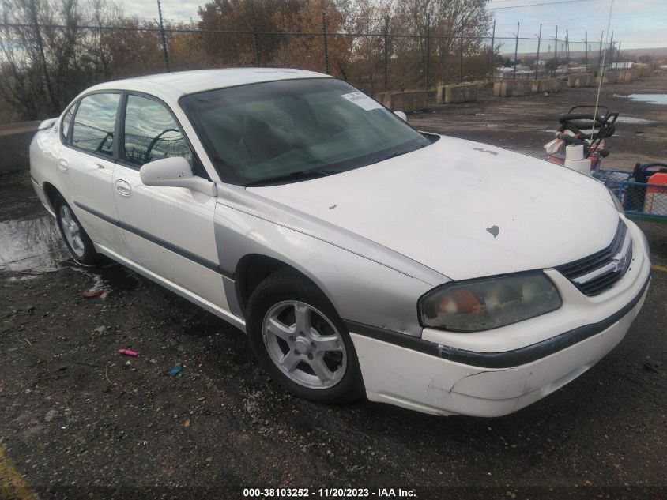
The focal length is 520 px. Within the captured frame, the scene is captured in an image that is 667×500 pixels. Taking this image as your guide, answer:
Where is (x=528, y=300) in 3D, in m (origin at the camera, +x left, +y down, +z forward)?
(-0.76, 0.20, 2.02)

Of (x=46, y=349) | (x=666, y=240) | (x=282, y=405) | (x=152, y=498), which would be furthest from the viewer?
(x=666, y=240)

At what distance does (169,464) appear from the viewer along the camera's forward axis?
89.6 inches

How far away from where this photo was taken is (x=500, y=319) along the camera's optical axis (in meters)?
1.98

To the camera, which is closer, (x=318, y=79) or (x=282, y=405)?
(x=282, y=405)

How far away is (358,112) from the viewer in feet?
11.5

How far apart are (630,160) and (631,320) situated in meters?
6.28

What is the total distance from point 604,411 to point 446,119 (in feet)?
39.9

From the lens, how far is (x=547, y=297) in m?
2.06

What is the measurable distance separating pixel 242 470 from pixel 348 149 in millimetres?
1855

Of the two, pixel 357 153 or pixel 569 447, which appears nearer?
pixel 569 447

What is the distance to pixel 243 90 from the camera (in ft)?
10.8

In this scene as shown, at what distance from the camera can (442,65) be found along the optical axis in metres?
20.8

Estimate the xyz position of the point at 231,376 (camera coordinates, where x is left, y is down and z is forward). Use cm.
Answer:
(57, 71, 291)

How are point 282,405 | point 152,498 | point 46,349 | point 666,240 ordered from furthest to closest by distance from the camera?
1. point 666,240
2. point 46,349
3. point 282,405
4. point 152,498

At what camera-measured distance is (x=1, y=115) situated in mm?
11103

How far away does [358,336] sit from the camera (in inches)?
85.1

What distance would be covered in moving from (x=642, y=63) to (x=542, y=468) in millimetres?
44015

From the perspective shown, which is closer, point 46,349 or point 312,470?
point 312,470

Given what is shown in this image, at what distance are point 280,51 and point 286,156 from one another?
726 inches

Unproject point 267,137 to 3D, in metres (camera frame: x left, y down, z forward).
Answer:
(0.38, -0.65, 3.00)

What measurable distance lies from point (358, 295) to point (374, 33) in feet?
57.1

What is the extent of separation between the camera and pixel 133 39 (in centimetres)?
1207
